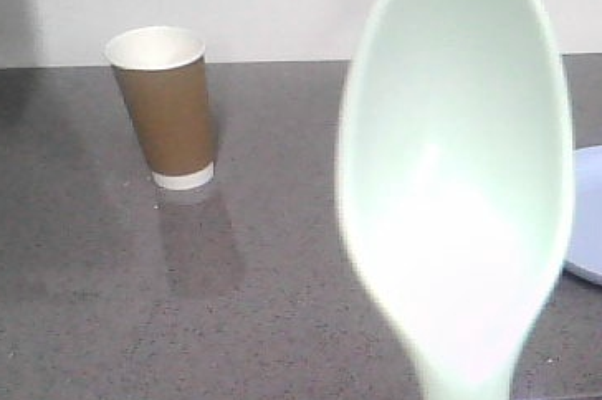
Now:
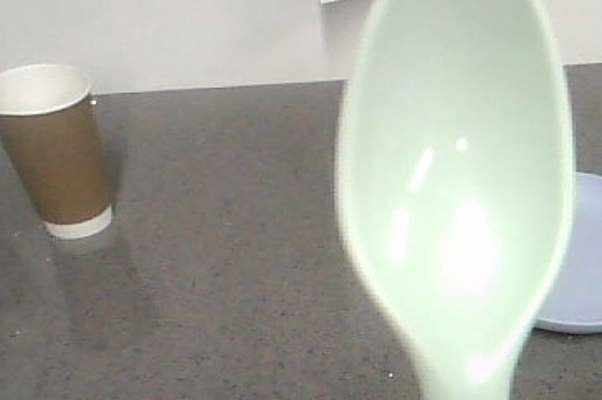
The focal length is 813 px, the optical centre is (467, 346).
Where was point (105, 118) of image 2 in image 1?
[205, 84]
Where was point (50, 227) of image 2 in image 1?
[158, 178]
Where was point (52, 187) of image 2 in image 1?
[164, 140]
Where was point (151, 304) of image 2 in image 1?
[250, 251]
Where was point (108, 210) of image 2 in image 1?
[210, 166]
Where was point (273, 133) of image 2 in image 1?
hidden
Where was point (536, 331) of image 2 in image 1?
out of view
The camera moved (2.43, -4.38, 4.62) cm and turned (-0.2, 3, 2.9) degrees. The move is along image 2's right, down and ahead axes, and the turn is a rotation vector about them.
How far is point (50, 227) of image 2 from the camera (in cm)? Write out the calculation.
In image 1: (158, 178)
Lens distortion: small
Corrected for the turn = (158, 178) rotated by (0.2, -3, -2.9) degrees = (100, 189)
Disparity in x = 100 - 50 = 50 px
Pixels from centre = 100 - 467 = -367 px
Depth = (focal length * move right - pixels from centre * move ahead) / disparity = (813 * 2.43 - (-367) * 4.62) / 50 = (1975.59 - (-1695.54)) / 50 = 3671.13 / 50 = 73.4 cm
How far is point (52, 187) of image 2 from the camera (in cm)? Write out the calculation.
In image 1: (164, 140)
Lens distortion: small
Corrected for the turn = (164, 140) rotated by (0.2, -3, -2.9) degrees = (104, 150)
Disparity in x = 104 - 52 = 52 px
Pixels from centre = 104 - 467 = -363 px
Depth = (focal length * move right - pixels from centre * move ahead) / disparity = (813 * 2.43 - (-363) * 4.62) / 52 = (1975.59 - (-1677.06)) / 52 = 3652.65 / 52 = 70.2 cm
